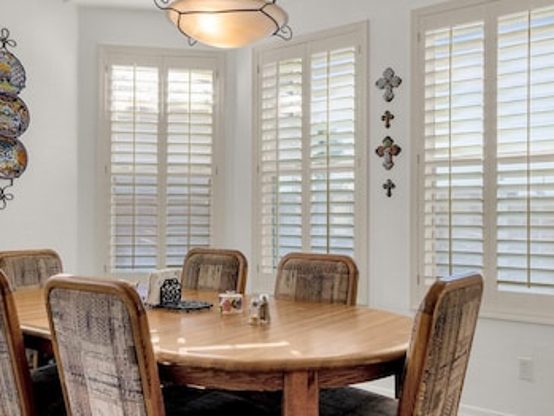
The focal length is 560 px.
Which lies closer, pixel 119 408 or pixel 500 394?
pixel 119 408

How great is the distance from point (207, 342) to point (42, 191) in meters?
2.44

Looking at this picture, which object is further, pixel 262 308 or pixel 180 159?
pixel 180 159

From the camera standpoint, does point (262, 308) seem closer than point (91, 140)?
Yes

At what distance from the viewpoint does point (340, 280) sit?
2636mm

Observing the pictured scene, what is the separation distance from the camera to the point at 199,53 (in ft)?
13.7

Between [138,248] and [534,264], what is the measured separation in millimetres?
2575

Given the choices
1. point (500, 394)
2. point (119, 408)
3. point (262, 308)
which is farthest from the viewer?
point (500, 394)

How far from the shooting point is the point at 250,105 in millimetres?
4184

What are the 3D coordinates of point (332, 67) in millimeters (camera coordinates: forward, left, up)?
(3787, -368, 942)

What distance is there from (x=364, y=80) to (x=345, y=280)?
61.3 inches

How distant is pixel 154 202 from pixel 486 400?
8.26 feet

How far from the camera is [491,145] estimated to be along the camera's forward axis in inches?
125

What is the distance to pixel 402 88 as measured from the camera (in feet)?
11.5

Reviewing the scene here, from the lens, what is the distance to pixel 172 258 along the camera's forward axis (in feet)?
13.5

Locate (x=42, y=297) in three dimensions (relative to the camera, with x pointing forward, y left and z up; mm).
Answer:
(2586, 1106, -422)

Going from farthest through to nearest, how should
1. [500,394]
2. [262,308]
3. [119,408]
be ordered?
[500,394] > [262,308] > [119,408]

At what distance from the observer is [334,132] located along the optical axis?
3.78 meters

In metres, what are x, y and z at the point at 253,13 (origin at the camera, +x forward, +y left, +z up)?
(2.16, 0.09, 0.75)

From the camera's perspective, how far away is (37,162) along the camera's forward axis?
12.2 ft

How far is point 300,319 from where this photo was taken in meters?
2.20

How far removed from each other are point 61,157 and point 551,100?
3077mm

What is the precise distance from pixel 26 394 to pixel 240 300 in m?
0.88
